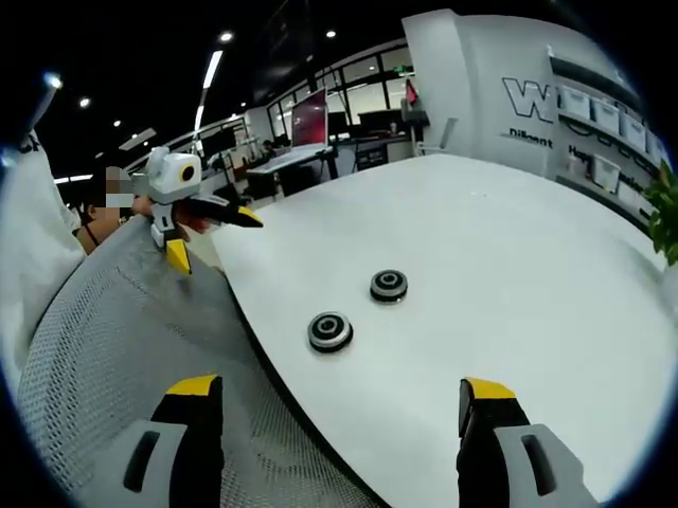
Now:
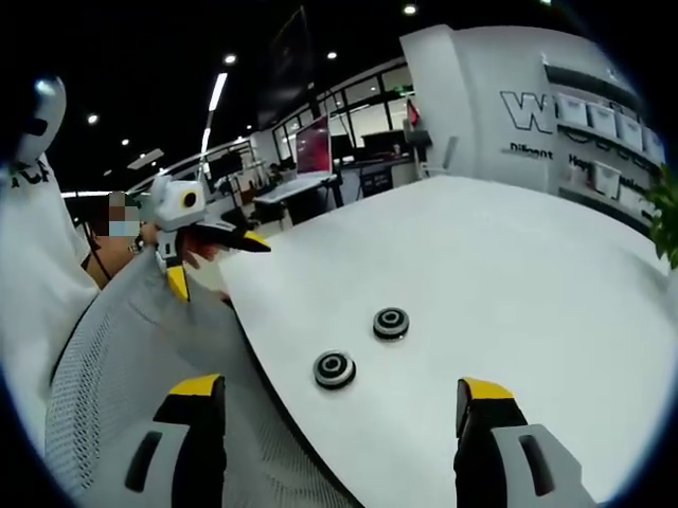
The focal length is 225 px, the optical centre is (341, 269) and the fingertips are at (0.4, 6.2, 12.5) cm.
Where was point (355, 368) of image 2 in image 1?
[352, 330]
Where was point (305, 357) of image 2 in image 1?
[299, 318]
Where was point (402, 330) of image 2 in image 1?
[400, 293]
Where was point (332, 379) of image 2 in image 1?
[327, 341]
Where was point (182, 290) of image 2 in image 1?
[183, 262]
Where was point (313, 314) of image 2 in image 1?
[307, 278]
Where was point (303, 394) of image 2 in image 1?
[297, 358]
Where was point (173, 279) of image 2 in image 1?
[174, 252]
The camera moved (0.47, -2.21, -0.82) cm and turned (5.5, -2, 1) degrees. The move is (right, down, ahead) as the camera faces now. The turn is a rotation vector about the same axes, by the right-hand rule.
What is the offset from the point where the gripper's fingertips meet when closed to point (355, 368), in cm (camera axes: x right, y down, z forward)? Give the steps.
Same point in image 1: (352, 330)
Lens distortion: too large to triangulate
Estimated depth ≈ 21.5 cm
Right of the camera ≈ 1.4 cm
Down from the camera ≈ 10.2 cm
From the fingertips = (right, down, depth) - fingertips = (1.4, 10.2, 21.5) - (0.4, 6.2, 12.5) = (1.0, 4.0, 9.0) cm
If I closed now, would that point be between the fingertips? no
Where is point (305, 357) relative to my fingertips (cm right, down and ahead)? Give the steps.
Same point in image 1: (299, 318)
Lens distortion: too large to triangulate
Estimated depth ≈ 25.3 cm
Right of the camera ≈ -4.3 cm
Down from the camera ≈ 10.6 cm
From the fingertips = (right, down, depth) - fingertips = (-4.3, 10.6, 25.3) - (0.4, 6.2, 12.5) = (-4.7, 4.4, 12.8) cm
If I closed now, would that point be between the fingertips? no
